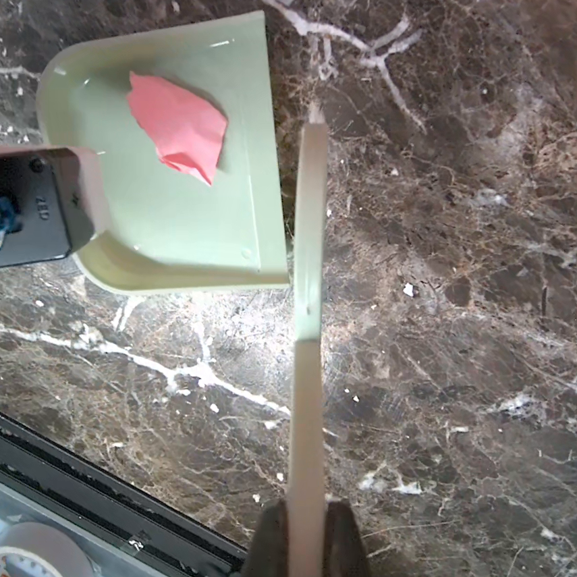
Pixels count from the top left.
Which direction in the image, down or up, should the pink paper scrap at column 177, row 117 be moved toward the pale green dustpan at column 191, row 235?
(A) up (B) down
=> B
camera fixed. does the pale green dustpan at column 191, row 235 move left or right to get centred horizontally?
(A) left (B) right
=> B
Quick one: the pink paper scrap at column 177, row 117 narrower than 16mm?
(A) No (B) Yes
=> A
